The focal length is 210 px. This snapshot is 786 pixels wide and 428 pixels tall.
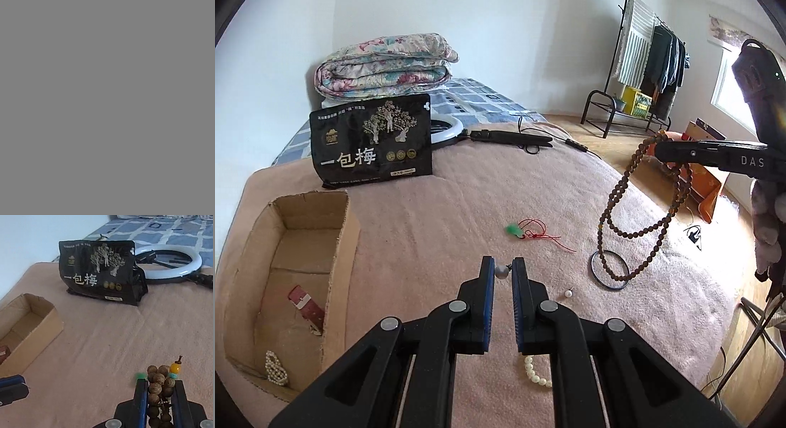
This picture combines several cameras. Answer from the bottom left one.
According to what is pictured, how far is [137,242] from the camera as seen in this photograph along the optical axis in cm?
79.2

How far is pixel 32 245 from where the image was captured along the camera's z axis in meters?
0.787

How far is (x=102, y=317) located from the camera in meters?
0.476

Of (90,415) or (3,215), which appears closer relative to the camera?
(90,415)

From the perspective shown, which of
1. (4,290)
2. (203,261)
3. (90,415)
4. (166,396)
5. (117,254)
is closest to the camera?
(166,396)

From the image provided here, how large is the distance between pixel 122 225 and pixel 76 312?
2.456 ft

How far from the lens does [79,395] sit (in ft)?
1.110

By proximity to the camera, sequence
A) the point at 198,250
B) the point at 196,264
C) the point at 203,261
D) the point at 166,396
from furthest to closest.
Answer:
the point at 198,250, the point at 203,261, the point at 196,264, the point at 166,396

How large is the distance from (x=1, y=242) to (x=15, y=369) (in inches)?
20.13

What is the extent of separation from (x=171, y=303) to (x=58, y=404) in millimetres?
324

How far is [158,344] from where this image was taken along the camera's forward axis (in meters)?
0.373

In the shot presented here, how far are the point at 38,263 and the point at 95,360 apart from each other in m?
0.578

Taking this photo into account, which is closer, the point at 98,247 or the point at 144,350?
the point at 144,350

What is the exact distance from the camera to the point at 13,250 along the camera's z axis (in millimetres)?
713

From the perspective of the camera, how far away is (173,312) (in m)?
0.430

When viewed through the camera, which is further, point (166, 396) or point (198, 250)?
point (198, 250)

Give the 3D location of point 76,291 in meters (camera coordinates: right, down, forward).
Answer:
(-0.084, -0.081, 0.565)

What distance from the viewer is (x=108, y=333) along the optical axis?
432mm

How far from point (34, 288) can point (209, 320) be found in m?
0.561

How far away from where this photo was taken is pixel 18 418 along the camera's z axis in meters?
0.333

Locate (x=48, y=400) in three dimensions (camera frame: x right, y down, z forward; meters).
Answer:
(-0.111, 0.138, 0.346)

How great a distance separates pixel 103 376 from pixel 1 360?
21.7cm

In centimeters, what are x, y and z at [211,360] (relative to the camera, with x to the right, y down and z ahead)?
(17.8, 6.6, 31.6)
